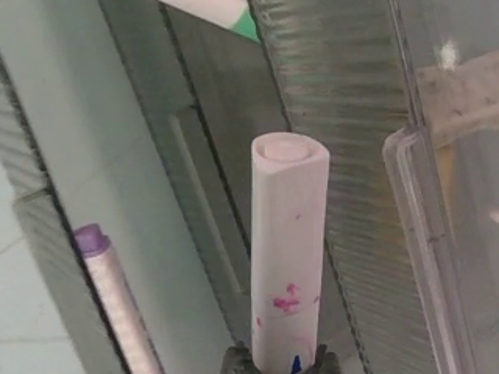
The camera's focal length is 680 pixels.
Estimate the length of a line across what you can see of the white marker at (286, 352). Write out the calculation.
Actual size: about 1.1 cm
Endpoints: (253, 352), (314, 353)
Apparent size = sqrt((314 - 253)^2 + (353 - 352)^2) = 61 px
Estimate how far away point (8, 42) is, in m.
0.232
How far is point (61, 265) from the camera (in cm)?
16.0
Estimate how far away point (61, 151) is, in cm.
25.1
